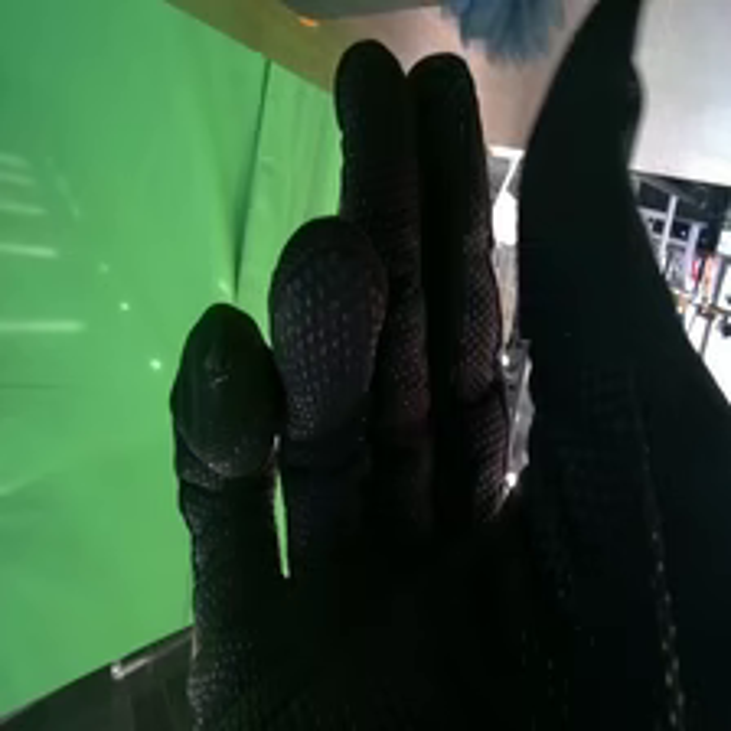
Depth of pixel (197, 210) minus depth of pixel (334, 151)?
About -0.240 m
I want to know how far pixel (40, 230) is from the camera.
About 0.826 m
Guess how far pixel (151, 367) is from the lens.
About 1.035 m
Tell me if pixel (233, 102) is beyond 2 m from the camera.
Nope
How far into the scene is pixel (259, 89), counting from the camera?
About 1.081 m
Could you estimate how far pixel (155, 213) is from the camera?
About 0.957 m
